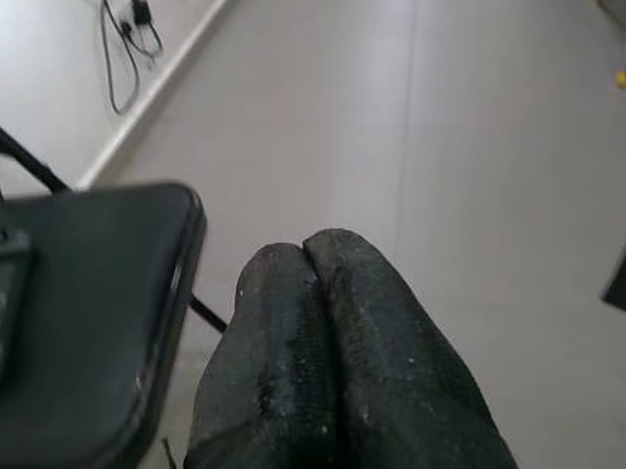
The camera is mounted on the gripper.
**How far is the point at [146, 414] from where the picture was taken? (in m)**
0.491 meters

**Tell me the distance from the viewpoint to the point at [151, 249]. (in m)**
0.625 meters

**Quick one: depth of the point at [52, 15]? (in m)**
1.044 meters

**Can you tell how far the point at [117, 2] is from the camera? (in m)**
1.255 meters

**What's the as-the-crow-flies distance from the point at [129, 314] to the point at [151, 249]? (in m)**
0.092 meters

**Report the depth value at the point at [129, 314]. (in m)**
0.559 meters

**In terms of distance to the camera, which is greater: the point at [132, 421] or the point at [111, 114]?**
The point at [111, 114]

